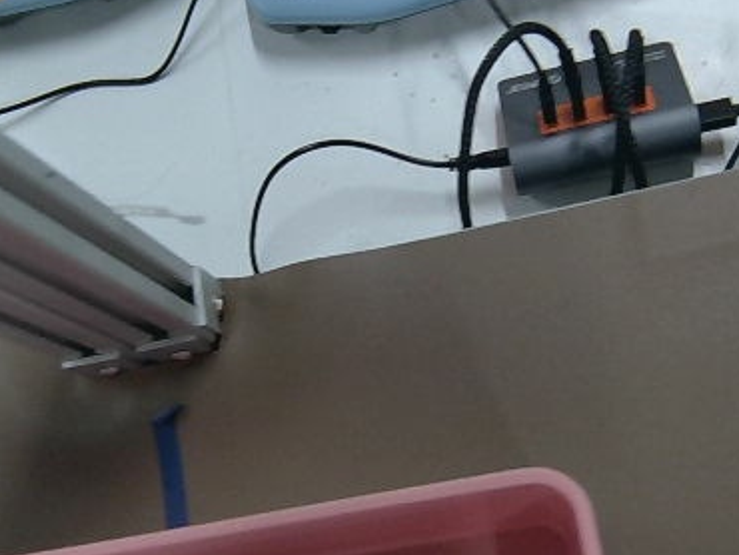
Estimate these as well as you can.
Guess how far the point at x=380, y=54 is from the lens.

Roughly 55 centimetres from the viewpoint.

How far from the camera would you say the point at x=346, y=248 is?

51 centimetres, roughly.

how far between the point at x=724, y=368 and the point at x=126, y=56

That's roughly 42 centimetres.

